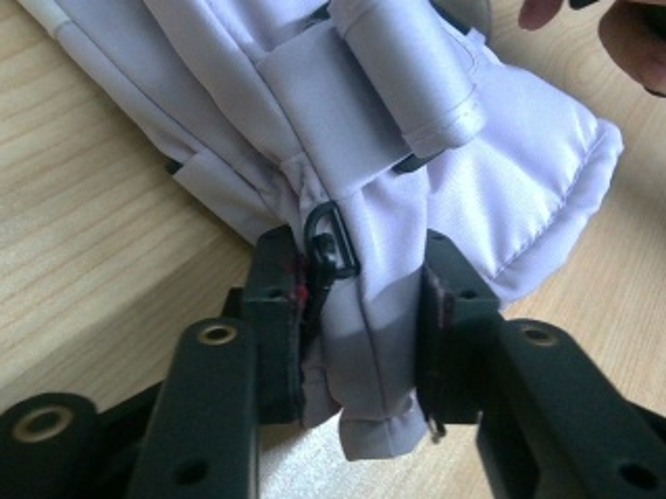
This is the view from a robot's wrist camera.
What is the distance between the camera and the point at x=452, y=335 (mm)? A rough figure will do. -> 75 mm.
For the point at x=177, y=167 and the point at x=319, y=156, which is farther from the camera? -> The point at x=177, y=167.
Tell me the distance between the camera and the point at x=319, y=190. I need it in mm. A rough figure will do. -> 82 mm.
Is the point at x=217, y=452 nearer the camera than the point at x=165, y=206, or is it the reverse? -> The point at x=217, y=452.
